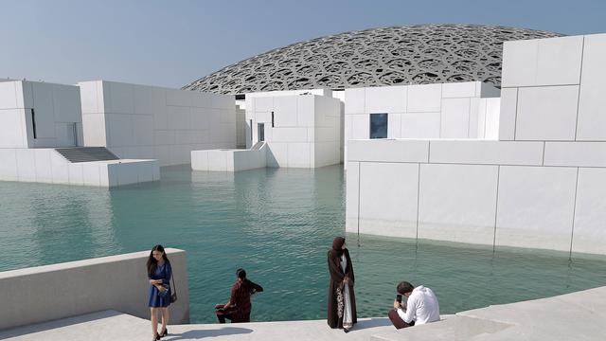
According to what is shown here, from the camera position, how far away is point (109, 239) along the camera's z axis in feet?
34.5

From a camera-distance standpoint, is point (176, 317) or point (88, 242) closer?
point (176, 317)

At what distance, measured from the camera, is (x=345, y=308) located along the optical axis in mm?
5242

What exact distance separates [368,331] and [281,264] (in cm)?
360

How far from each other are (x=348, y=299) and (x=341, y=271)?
36 cm

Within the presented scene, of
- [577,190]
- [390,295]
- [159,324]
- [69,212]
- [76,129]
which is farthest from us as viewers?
[76,129]

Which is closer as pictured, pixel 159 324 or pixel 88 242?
pixel 159 324

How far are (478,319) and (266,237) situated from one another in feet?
22.3

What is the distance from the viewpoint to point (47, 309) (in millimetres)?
5434

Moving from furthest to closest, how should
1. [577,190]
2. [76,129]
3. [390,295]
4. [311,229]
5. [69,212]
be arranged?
[76,129], [69,212], [311,229], [577,190], [390,295]

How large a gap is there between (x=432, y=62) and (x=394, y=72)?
533cm

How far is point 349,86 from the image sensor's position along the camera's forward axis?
42000mm

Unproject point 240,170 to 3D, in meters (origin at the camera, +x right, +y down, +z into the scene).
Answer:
(-4.01, 0.03, 26.53)

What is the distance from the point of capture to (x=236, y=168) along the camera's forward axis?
26.1 m

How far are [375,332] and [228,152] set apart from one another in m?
21.8

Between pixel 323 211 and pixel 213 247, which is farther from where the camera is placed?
pixel 323 211

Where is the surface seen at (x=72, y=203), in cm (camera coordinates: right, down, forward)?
(-872, 124, 1553)

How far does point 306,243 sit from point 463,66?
135 feet

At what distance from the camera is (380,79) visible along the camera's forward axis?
42.9 m

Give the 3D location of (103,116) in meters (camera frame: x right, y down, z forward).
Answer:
(-12.29, -3.30, 25.31)

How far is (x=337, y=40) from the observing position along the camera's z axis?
59.9 meters

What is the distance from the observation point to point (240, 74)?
5247 cm

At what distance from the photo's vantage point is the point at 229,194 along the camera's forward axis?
17.2m
